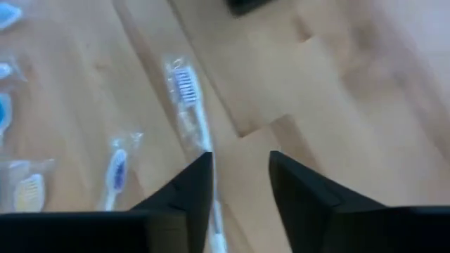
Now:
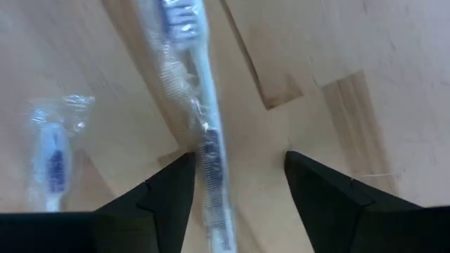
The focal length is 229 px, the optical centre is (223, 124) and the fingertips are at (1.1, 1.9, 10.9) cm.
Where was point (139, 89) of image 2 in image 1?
[166, 126]
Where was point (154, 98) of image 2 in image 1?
[174, 131]
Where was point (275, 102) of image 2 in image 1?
[244, 133]
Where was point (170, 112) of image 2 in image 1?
[183, 140]
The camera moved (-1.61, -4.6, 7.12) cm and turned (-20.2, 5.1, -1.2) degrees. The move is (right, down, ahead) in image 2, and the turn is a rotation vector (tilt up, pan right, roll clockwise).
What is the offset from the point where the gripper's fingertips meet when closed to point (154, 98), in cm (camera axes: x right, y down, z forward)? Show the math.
Match in image 1: (174, 131)
Lens distortion: small
Without the rotation = (174, 131) rotated by (20.2, -5.1, 1.2) degrees = (149, 45)
Disparity in y = 45 - 98 = -53 px
Pixels from centre = 45 - 124 = -79 px
Depth = (focal length * move down - pixels from centre * move ahead) / disparity = (229 * (-4.6) - (-79) * 7.12) / (-53) = (-1053.4 - (-562.48)) / (-53) = -490.92 / (-53) = 9.3 cm
Right of the camera = (x - centre x) * depth / focal length = (154 - 223) * 9.3 / 229 = -2.8 cm
Down from the camera = (y - centre y) * depth / focal length = (98 - 124) * 9.3 / 229 = -1.1 cm
Offset = (right, down, depth) - fingertips = (-2.8, -1.1, 9.3) - (1.1, 1.9, 10.9) = (-3.9, -3.0, -1.6) cm
Between the fingers? no
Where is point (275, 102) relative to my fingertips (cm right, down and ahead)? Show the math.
Match in image 1: (244, 133)
Lens distortion: small
Without the rotation = (244, 133) rotated by (20.2, -5.1, 1.2) degrees = (225, 50)
Disparity in y = 50 - 102 = -52 px
Pixels from centre = 50 - 124 = -74 px
Depth = (focal length * move down - pixels from centre * move ahead) / disparity = (229 * (-4.6) - (-74) * 7.12) / (-52) = (-1053.4 - (-526.88)) / (-52) = -526.52 / (-52) = 10.1 cm
Right of the camera = (x - centre x) * depth / focal length = (275 - 223) * 10.1 / 229 = 2.3 cm
Down from the camera = (y - centre y) * depth / focal length = (102 - 124) * 10.1 / 229 = -1.0 cm
Offset = (right, down, depth) - fingertips = (2.3, -1.0, 10.1) - (1.1, 1.9, 10.9) = (1.2, -2.9, -0.8) cm
Between the fingers? no
